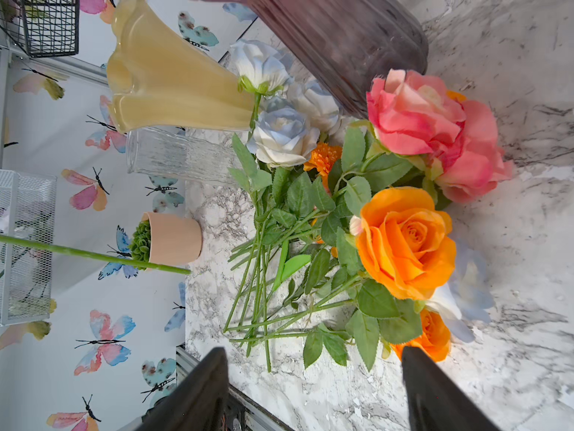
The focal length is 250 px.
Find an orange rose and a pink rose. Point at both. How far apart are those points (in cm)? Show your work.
Orange rose: at (407, 252), depth ≈ 17.0 cm
Pink rose: at (416, 118), depth ≈ 17.9 cm
Difference across the image ≈ 8.9 cm
Depth difference = 17.9 − 17.0 = 0.9 cm
Total distance = √(difference across the image² + depth difference²) = √(8.9² + 0.9²) = 8.9 cm
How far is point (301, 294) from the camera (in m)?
0.379
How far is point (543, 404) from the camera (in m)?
0.192
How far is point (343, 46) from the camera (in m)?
0.204
